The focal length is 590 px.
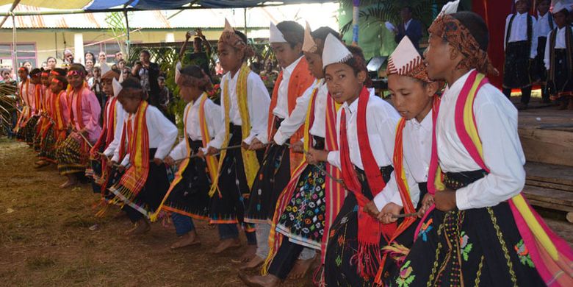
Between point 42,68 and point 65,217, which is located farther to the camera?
point 42,68

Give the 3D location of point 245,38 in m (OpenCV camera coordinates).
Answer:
(-0.35, -0.91, 5.12)

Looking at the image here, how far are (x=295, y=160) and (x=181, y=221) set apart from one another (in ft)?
5.59

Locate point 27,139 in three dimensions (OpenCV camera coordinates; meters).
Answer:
(-5.04, -0.08, 11.45)

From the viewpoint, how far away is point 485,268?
7.55ft

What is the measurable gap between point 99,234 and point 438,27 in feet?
15.4

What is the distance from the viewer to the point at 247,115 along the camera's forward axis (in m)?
5.01

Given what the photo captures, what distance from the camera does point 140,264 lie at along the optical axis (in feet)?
16.7

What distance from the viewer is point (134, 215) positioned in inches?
235

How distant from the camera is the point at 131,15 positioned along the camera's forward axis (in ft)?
78.2

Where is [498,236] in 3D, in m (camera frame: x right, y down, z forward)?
(0.82, 0.36, 2.28)

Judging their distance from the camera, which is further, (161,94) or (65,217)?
(161,94)

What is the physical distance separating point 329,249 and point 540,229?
51.7 inches

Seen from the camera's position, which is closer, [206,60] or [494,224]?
[494,224]

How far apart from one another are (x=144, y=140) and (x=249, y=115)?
50.8 inches

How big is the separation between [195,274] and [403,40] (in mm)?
2743

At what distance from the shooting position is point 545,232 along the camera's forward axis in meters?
2.28

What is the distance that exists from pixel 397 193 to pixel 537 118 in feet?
11.2

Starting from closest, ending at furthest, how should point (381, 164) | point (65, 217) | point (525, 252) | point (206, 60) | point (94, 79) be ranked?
point (525, 252)
point (381, 164)
point (65, 217)
point (206, 60)
point (94, 79)

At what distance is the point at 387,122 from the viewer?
321cm

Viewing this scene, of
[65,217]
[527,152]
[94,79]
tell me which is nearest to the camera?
[527,152]

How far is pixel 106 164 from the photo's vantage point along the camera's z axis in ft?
21.1

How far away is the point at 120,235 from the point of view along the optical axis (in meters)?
6.04
